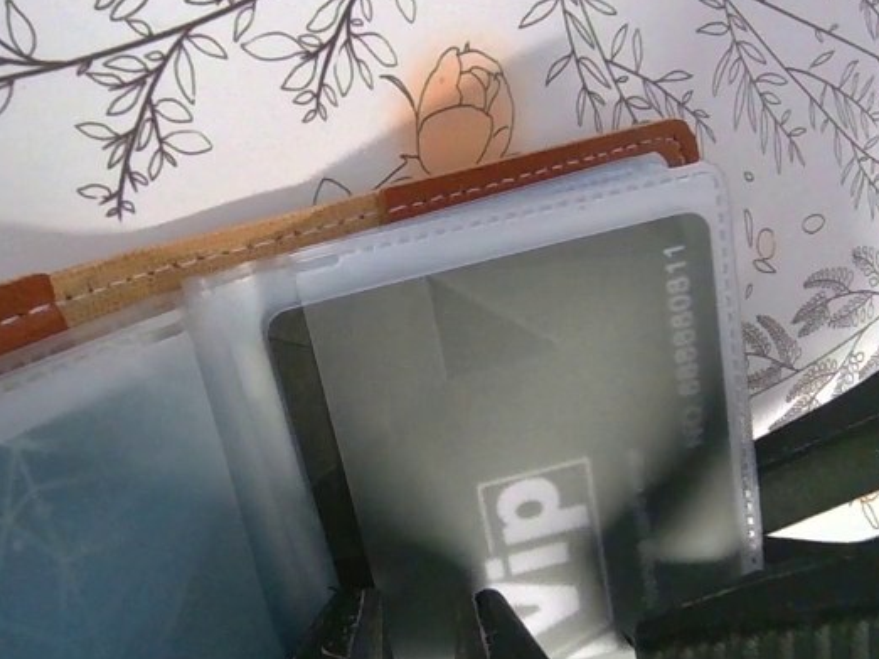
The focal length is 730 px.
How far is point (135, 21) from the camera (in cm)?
7.7
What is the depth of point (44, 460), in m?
0.074
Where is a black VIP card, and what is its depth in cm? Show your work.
Location: (506, 385)
Edges: (321, 511), (728, 412)
Apparent size = √((728 - 321)² + (511 - 412)²) = 419 px
Physical size ≈ 5.3 cm
Distance = focal length × physical size / apparent size = 730 × 5.3 / 419 = 9.2 cm
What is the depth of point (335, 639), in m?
0.076
